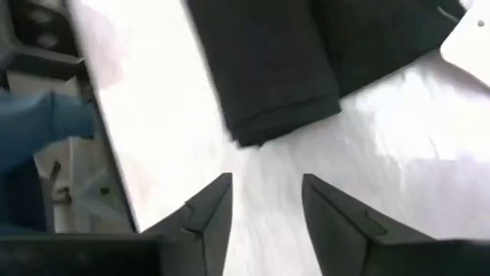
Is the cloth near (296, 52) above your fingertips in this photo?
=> Yes
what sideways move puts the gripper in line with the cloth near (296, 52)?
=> 1.6 cm right
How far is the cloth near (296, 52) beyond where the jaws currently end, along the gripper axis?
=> About 3.8 cm
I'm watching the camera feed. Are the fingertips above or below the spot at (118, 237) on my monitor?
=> Above
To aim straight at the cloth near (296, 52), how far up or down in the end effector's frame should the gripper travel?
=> 5.3 cm up
